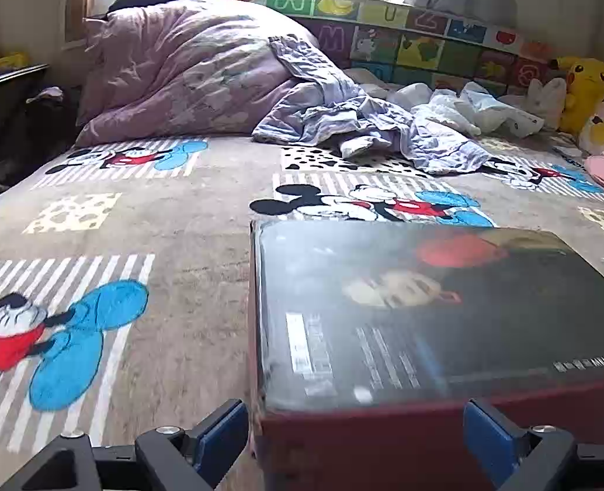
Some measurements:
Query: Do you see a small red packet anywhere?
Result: no
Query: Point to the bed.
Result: column 173, row 275
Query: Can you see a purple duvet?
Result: yes
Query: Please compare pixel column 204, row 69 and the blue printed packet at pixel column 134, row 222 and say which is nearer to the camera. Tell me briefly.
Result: This photo doesn't show any blue printed packet.
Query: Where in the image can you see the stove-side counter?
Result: No stove-side counter in view, so I can't say.
